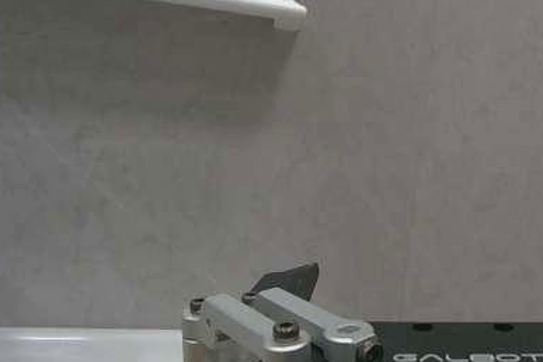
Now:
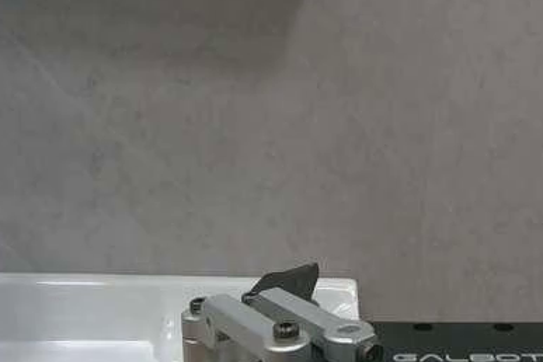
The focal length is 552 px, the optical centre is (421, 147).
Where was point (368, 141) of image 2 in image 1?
[352, 194]
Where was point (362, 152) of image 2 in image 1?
[347, 205]
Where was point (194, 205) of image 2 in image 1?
[177, 258]
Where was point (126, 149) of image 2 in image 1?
[111, 203]
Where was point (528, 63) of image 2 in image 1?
[511, 118]
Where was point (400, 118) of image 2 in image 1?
[385, 172]
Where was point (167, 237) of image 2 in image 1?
[149, 291]
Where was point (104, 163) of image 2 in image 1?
[88, 217]
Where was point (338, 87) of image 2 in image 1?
[324, 142]
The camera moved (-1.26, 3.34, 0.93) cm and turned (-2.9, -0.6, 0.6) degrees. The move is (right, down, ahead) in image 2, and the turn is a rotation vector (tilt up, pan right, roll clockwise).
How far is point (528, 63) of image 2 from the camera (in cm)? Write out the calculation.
In image 1: (511, 118)
Lens distortion: small
With the camera's turn undone = (511, 118) rotated by (2.9, 0.6, -0.6) degrees = (517, 89)
Disparity in y = 89 - 63 = 26 px
Pixels from centre = 89 - 147 = -58 px
Depth = (focal length × move down - pixels from centre × move ahead) / disparity = (552 × 3.34 - (-58) × 0.93) / 26 = (1843.68 - (-53.94)) / 26 = 1897.62 / 26 = 73.0 cm
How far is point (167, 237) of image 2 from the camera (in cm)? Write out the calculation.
In image 1: (149, 291)
Lens distortion: small
With the camera's turn undone = (149, 291) rotated by (2.9, 0.6, -0.6) degrees = (161, 264)
Disparity in y = 264 - 237 = 27 px
Pixels from centre = 264 - 147 = 117 px
Depth = (focal length × move down - pixels from centre × move ahead) / disparity = (552 × 3.34 - 117 × 0.93) / 27 = (1843.68 - 108.81) / 27 = 1734.87 / 27 = 64.3 cm
